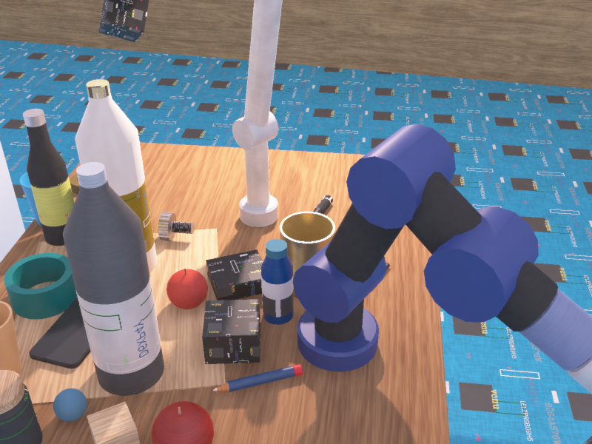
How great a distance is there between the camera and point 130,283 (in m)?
0.789

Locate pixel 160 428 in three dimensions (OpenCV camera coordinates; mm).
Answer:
(-152, 232, 766)

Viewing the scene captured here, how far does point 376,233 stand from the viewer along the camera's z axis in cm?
77.5

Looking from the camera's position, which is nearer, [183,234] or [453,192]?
[453,192]

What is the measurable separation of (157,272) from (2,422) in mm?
381

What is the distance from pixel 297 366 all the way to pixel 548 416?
3.712 ft

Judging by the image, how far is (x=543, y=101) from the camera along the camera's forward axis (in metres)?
3.393

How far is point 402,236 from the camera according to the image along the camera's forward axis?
46.06 inches

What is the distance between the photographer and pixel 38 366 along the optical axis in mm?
921

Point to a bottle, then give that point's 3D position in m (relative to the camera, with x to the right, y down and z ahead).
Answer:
(47, 179), at (-0.393, -0.067, 1.078)

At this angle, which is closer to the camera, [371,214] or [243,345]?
[371,214]

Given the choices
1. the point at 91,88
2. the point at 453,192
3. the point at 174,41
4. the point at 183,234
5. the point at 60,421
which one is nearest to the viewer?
the point at 453,192

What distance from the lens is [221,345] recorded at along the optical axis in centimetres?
90.4

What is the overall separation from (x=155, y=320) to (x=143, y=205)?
0.228 m

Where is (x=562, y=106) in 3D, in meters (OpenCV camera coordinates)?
(1.308, -0.568, 3.341)

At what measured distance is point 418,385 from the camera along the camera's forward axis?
0.893 m

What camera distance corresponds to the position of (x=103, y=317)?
0.802 m

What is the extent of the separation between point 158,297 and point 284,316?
0.202 m
